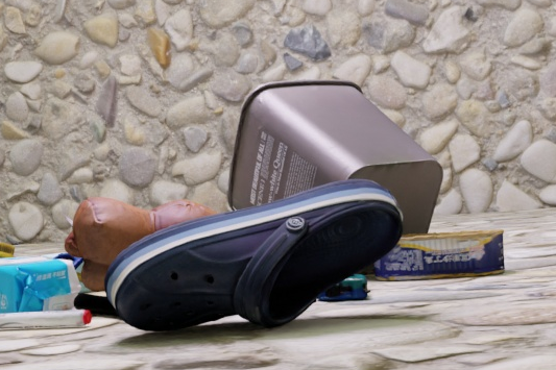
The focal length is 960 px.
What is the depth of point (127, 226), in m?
1.076
